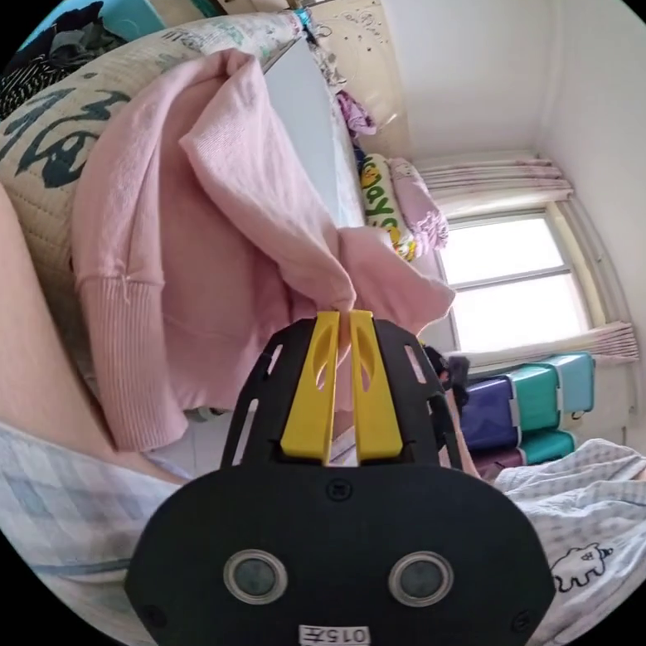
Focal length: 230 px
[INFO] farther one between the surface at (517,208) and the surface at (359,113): the surface at (517,208)
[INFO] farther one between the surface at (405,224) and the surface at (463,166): the surface at (463,166)
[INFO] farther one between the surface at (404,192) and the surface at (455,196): the surface at (455,196)
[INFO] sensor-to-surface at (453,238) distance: 2.17 m
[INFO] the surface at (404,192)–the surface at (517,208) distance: 1.66 m
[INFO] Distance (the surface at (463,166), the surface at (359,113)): 1.32 m
